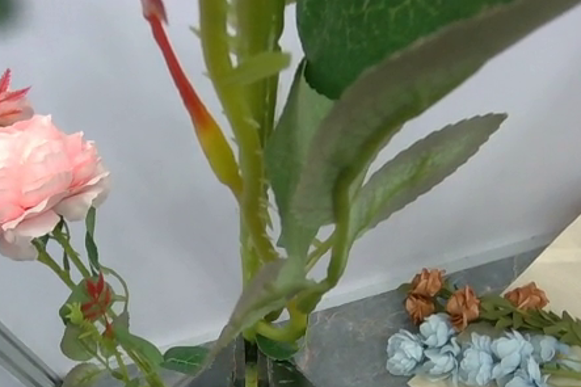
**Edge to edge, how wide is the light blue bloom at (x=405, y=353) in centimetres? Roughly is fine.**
The light blue bloom at (x=405, y=353): about 5 cm.

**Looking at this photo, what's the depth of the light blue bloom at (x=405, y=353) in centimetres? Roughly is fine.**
About 66 cm.

